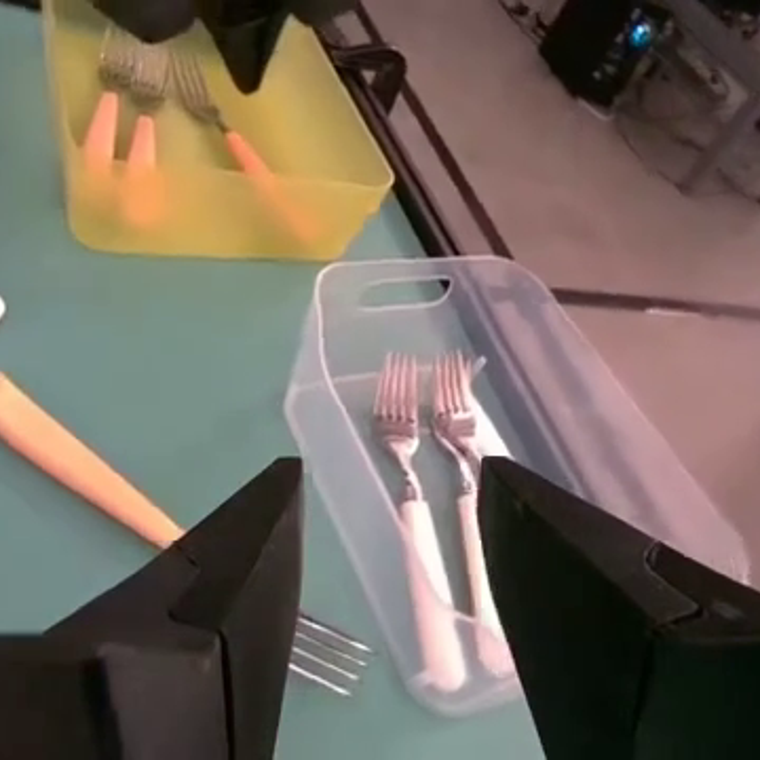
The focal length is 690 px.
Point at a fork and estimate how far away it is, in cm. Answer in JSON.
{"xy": [395, 391], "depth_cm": 37.4}
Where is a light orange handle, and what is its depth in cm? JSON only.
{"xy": [1, 404], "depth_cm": 28.7}
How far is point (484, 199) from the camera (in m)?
2.370
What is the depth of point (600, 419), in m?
0.353
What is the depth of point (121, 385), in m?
0.331
